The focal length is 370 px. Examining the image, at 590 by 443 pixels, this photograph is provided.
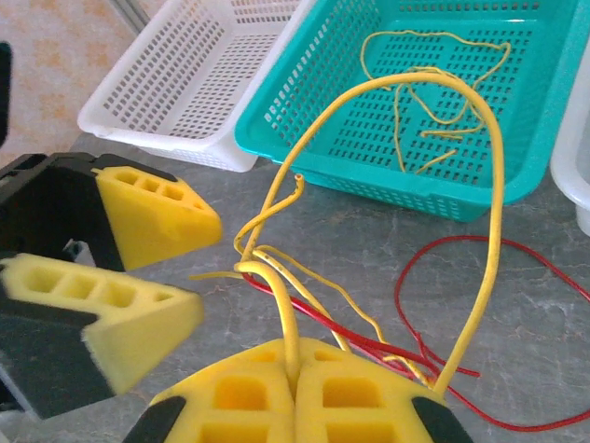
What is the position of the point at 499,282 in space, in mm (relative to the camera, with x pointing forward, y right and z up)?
(308, 174, -52)

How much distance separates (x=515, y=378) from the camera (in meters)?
0.273

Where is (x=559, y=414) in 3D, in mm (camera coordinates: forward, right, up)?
(255, 187, -136)

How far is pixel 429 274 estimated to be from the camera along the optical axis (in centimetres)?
33.2

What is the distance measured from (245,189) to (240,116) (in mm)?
116

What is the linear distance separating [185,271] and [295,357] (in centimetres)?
37.9

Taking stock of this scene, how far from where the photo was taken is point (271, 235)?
0.412m

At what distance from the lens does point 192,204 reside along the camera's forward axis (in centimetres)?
18.1

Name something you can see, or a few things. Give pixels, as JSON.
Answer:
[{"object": "red cable", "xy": [398, 290]}]

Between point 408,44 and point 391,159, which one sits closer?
point 391,159

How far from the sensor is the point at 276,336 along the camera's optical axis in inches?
13.98

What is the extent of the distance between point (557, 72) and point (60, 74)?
787 mm

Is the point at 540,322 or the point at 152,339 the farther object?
the point at 540,322

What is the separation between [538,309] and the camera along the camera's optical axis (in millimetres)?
289

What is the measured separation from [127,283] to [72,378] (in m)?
0.034

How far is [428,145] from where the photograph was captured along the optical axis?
392 millimetres

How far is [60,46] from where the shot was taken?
2.220 feet

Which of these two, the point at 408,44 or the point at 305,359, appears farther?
the point at 408,44
